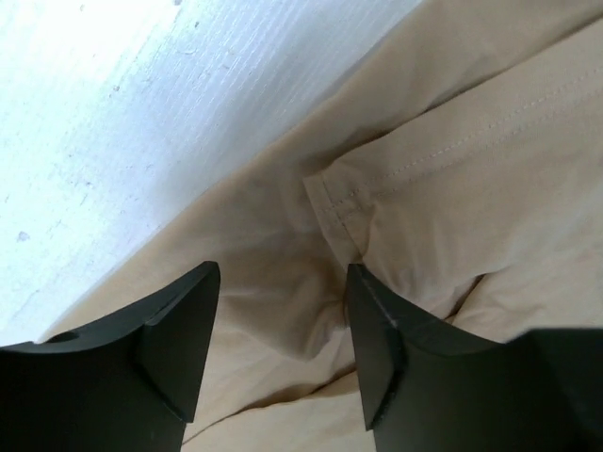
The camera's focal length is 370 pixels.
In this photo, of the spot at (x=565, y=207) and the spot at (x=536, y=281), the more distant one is the spot at (x=536, y=281).
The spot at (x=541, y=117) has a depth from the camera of 0.126 m.
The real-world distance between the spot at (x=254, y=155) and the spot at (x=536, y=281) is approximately 0.150 m.
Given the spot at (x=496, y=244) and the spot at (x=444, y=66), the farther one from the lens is the spot at (x=496, y=244).
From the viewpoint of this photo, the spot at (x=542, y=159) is 0.133 m away.
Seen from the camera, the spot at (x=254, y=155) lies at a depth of 0.142 m.
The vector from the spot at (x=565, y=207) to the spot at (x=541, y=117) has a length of 0.039 m.
